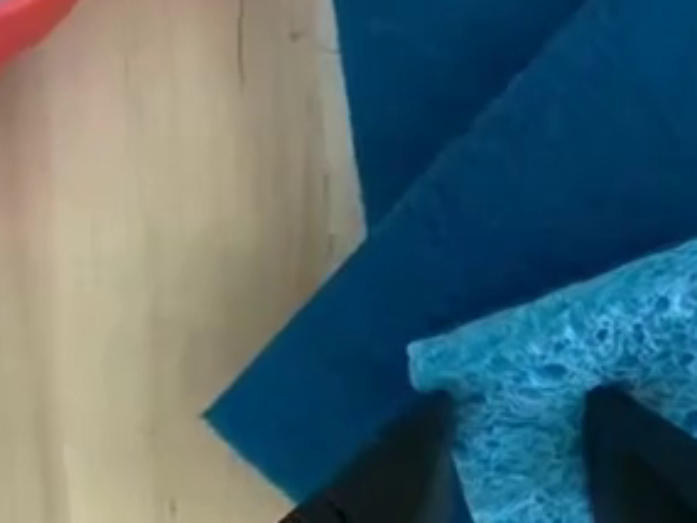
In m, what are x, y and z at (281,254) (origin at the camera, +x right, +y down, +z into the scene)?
(-0.010, -0.001, 0.130)

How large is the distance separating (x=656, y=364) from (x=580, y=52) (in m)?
0.045

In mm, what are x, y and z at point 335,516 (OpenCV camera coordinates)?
(-1, 22, 70)

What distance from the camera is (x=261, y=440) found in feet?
0.410

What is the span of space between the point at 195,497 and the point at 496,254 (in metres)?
0.063

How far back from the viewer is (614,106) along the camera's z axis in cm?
10.9

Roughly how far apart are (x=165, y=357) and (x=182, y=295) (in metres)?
0.010

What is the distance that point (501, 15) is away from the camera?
125mm

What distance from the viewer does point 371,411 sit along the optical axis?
0.393 ft

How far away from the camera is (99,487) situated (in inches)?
5.20

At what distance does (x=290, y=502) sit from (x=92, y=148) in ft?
0.211

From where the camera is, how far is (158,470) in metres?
0.132

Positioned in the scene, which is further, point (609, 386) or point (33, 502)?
point (33, 502)

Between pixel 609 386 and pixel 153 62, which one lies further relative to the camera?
pixel 153 62

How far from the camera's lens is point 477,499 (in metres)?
0.102

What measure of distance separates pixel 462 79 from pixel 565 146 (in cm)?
2.3

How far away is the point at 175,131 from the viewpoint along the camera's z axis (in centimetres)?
13.2

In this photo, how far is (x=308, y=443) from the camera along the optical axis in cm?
12.3

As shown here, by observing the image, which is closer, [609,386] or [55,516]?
[609,386]

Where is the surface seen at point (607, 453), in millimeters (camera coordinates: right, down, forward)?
(30, 22, 89)
